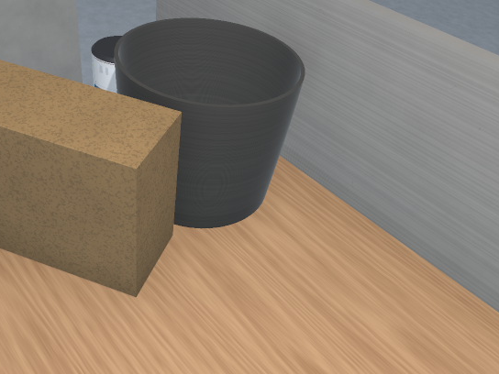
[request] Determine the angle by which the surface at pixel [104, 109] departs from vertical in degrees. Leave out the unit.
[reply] 90
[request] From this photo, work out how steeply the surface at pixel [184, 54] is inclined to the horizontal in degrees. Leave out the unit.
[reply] 87
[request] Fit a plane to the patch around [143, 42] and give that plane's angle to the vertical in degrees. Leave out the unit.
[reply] 2
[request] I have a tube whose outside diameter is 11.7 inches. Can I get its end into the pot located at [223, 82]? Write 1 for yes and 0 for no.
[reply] 0
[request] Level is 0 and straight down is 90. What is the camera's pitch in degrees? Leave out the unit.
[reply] 40
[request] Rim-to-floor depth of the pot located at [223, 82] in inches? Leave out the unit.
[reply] 6.3
